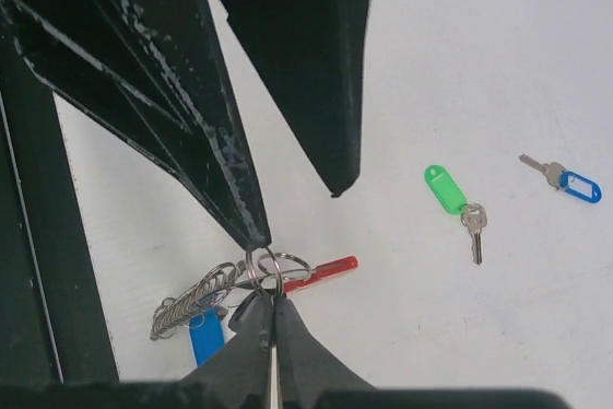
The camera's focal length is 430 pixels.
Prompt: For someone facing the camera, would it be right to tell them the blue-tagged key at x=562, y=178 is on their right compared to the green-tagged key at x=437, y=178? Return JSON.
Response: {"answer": "no"}

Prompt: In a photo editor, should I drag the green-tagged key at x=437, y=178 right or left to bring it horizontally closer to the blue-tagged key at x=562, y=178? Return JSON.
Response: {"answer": "right"}

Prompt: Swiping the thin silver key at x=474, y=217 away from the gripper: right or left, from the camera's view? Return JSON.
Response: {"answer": "right"}

